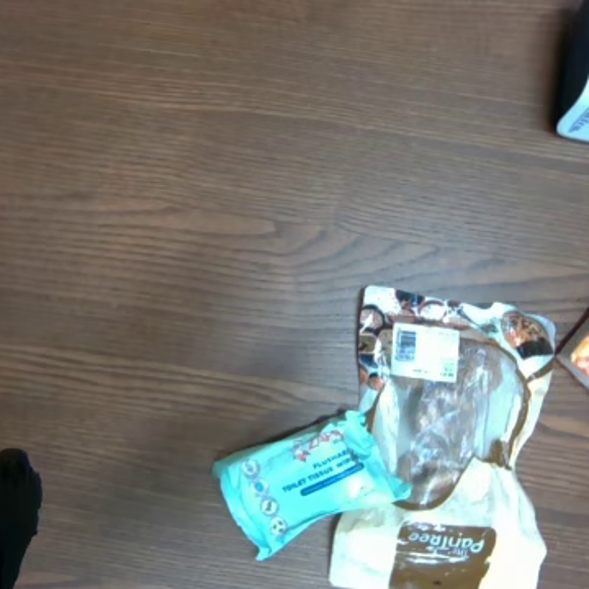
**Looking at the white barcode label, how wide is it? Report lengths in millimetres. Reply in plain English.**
The width of the white barcode label is 48 mm.

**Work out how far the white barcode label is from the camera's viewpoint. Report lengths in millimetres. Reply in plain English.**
The white barcode label is at a depth of 398 mm.

